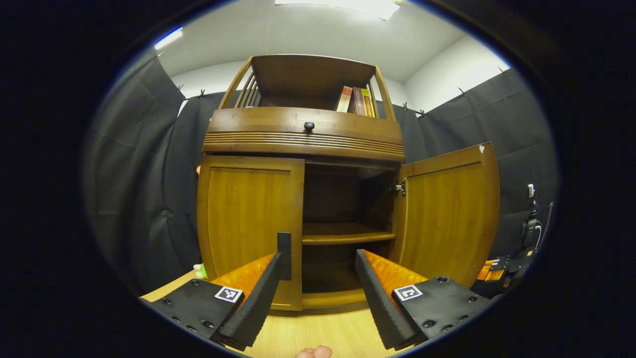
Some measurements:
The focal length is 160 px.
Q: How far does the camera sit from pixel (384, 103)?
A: approximately 48.0 cm
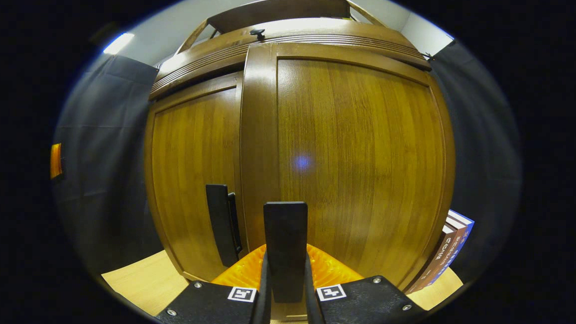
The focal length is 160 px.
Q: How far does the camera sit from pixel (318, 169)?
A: approximately 16.3 cm
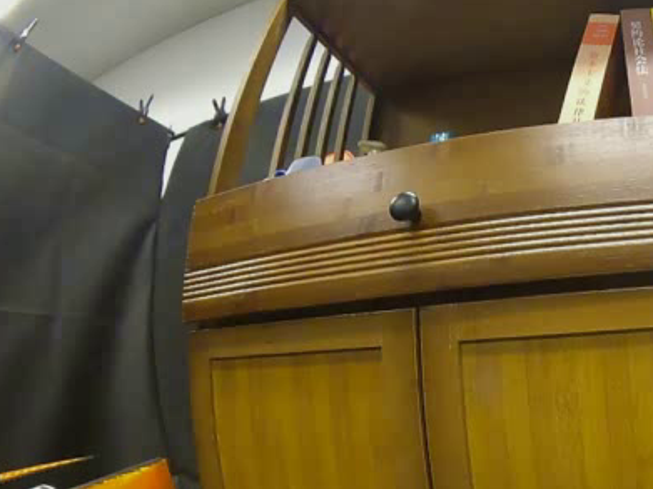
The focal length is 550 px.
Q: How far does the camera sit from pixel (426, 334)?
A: approximately 43.9 cm
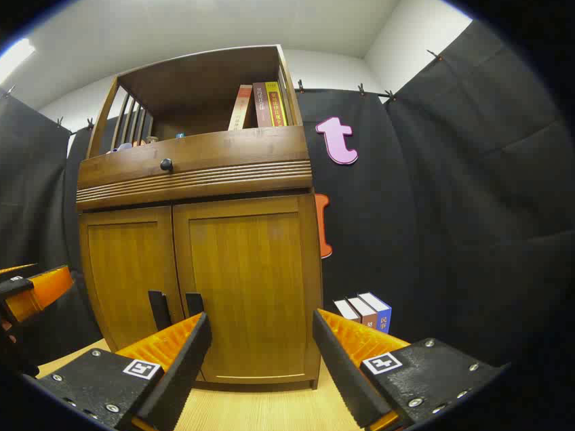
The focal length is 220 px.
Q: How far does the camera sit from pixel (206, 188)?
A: approximately 40.0 cm
